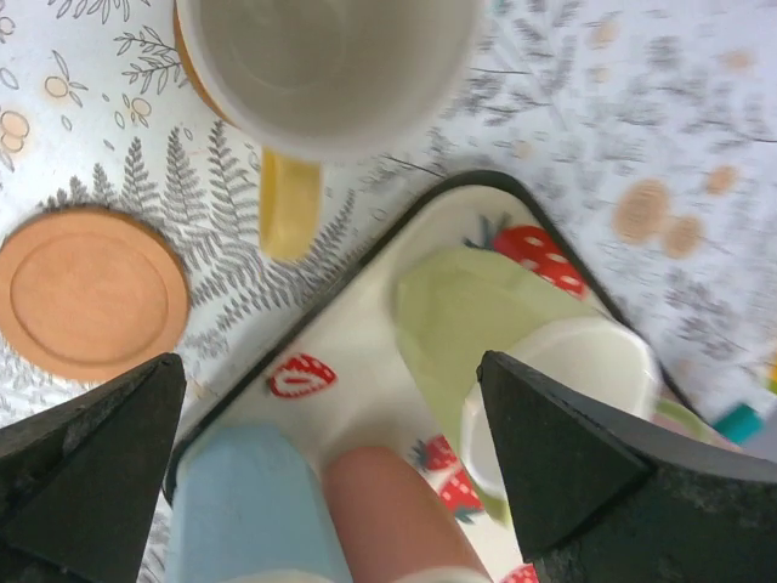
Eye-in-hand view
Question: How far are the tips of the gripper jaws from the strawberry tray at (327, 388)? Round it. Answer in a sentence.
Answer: From the end effector fingertips to the strawberry tray it is 16 cm.

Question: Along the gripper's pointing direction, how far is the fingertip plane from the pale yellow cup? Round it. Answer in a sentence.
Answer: Projected onto the approach axis, the distance from the fingertips to the pale yellow cup comes to 14 cm.

